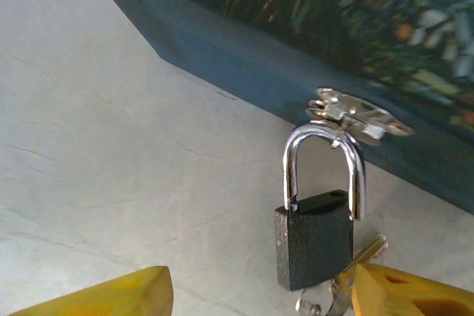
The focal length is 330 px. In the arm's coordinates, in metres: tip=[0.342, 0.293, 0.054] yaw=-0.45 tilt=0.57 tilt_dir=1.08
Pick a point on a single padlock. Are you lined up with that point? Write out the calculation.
Single padlock: at (315, 239)
Spot straight below the gripper: (258, 256)
Error right in the picture: about 0.018 m
Error up in the picture: about 0.010 m
Picture right, in the arm's axes = (cos(yaw), sin(yaw)) = (cos(-0.45), sin(-0.45)) = (0.900, -0.435)
Picture up, in the arm's axes = (-sin(yaw), cos(yaw)) = (0.435, 0.900)
Move = error right * picture right + error up * picture up = 0.018 * (0.900, -0.435) + 0.010 * (0.435, 0.900) = (0.021, 0.001) m
Target = tip + move = (0.342, 0.293) + (0.021, 0.001) = (0.363, 0.294) m
Length of the move = sqrt(0.021^2 + 0.001^2) = 0.021 m
Lined up (within 0.02 m)? 0.021 >= 0.02, so no
